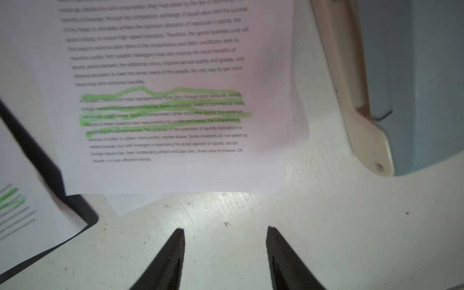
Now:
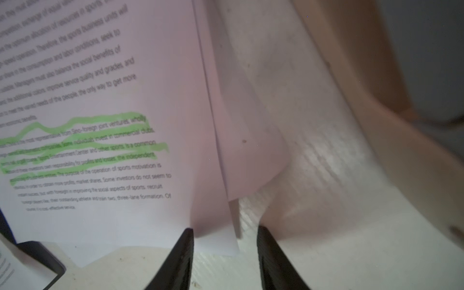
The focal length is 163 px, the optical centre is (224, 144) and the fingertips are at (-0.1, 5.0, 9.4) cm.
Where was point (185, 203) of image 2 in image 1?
[253, 156]
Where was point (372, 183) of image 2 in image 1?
[343, 154]
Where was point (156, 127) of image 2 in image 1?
[247, 102]
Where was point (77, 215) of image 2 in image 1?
[151, 166]
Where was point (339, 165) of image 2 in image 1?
[329, 143]
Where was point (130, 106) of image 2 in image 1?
[231, 86]
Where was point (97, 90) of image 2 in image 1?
[208, 71]
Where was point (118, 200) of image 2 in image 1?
[197, 153]
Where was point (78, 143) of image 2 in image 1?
[175, 107]
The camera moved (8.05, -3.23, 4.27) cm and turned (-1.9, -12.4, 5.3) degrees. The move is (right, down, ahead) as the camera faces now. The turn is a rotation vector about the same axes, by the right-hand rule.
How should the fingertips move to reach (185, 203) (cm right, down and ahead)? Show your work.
In image 1: (253, 156)
Lens distortion: small
With the camera's turn undone = (253, 156) rotated by (1.9, 12.4, -5.3) degrees = (292, 147)
Disparity in x = 292 − 185 = 107 px
Pixels from centre = 292 − 224 = 68 px
Depth = (focal length × move right − pixels from centre × move ahead) ÷ disparity = (163 × 8.05 − 68 × 4.27) ÷ 107 = (1312.15 − 290.36) ÷ 107 = 1021.79 ÷ 107 = 9.5 cm
Right of the camera ≈ -2.2 cm
Down from the camera ≈ 3.2 cm
Offset = (right, down, depth) − fingertips = (-2.2, 3.2, 9.5) − (-0.1, 5.0, 9.4) = (-2.1, -1.8, 0.1) cm
Would closing now pinch that exact spot? maybe
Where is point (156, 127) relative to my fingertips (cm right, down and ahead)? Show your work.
In image 1: (247, 102)
Lens distortion: small
With the camera's turn undone = (247, 102) rotated by (1.9, 12.4, -5.3) degrees = (280, 90)
Disparity in x = 280 − 156 = 124 px
Pixels from centre = 280 − 224 = 56 px
Depth = (focal length × move right − pixels from centre × move ahead) ÷ disparity = (163 × 8.05 − 56 × 4.27) ÷ 124 = (1312.15 − 239.12) ÷ 124 = 1073.03 ÷ 124 = 8.7 cm
Right of the camera = (x − centre x) × depth ÷ focal length = (156 − 224) × 8.7 ÷ 163 = -3.6 cm
Down from the camera = (y − centre y) × depth ÷ focal length = (127 − 144) × 8.7 ÷ 163 = -0.9 cm
Offset = (right, down, depth) − fingertips = (-3.6, -0.9, 8.7) − (-0.1, 5.0, 9.4) = (-3.5, -5.9, -0.7) cm
Would closing now pinch that exact spot? no
